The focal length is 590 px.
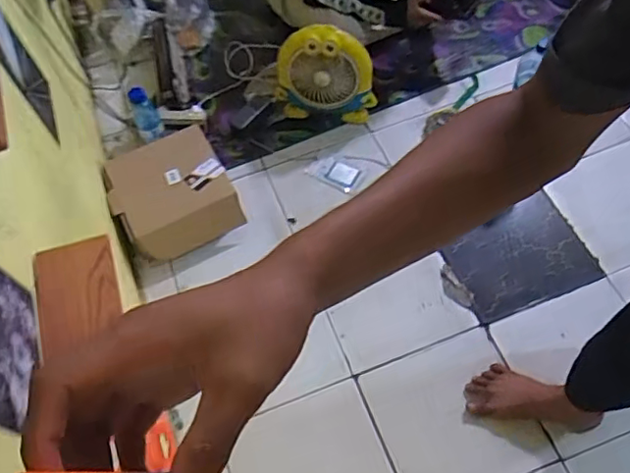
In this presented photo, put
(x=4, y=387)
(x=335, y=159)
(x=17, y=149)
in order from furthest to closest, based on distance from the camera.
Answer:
(x=335, y=159) > (x=17, y=149) > (x=4, y=387)

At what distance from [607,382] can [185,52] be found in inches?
60.04

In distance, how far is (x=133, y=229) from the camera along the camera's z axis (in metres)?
1.393

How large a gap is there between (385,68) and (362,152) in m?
0.310

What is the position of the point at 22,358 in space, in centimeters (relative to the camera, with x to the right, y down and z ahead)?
(-33.4, 13.9, 67.2)

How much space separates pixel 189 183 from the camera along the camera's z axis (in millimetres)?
1457

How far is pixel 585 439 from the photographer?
113.4 centimetres

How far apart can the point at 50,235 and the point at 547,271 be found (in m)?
1.072

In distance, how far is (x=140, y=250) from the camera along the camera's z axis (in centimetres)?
140.5

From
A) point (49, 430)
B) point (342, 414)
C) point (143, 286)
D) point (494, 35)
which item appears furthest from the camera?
point (494, 35)

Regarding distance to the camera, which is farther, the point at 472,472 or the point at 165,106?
the point at 165,106

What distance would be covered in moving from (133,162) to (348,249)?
1.277 m

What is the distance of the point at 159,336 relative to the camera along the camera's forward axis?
0.261m

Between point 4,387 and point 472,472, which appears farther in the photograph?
point 472,472

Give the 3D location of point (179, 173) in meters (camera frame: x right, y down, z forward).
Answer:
(-0.343, -0.160, 1.484)

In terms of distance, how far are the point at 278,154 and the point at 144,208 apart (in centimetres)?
38.6

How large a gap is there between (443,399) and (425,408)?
42mm

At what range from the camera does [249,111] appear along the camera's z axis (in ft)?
5.371

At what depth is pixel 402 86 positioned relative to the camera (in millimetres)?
1654

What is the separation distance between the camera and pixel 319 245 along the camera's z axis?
1.067 feet

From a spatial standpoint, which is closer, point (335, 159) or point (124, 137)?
point (335, 159)

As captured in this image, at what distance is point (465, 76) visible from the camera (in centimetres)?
168.2

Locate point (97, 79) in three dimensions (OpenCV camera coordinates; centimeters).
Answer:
(-68.1, -49.0, 184.5)
